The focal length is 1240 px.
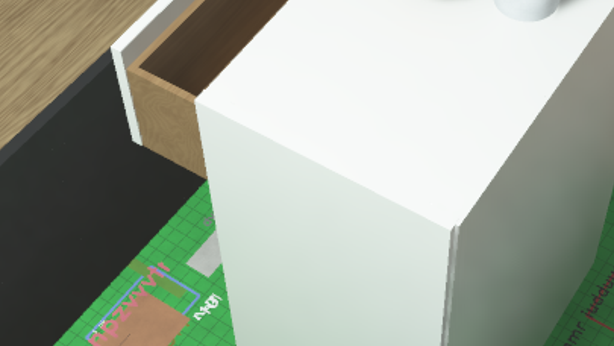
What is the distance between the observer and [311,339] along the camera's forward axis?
1.292 metres

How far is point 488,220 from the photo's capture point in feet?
3.515

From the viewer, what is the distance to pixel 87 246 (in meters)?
1.992

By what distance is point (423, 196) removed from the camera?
3.312 ft

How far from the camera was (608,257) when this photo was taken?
5.697 feet

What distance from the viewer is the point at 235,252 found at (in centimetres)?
125.1

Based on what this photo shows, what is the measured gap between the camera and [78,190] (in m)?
1.892
